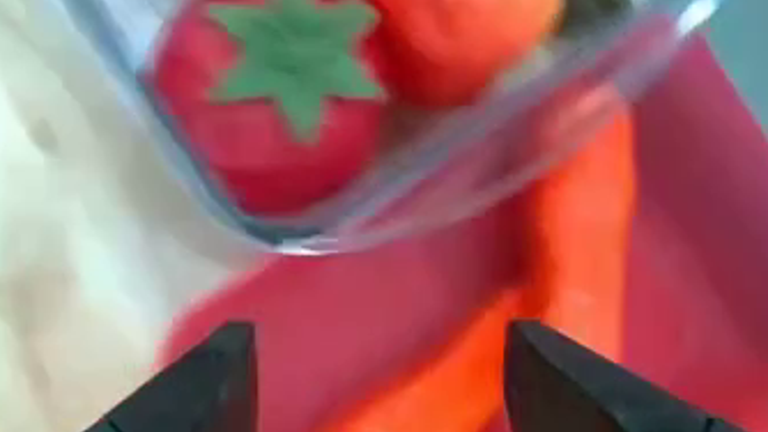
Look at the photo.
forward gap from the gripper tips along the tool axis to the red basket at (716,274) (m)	0.141
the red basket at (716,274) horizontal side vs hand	right
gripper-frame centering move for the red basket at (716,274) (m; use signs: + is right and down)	0.130, 0.051
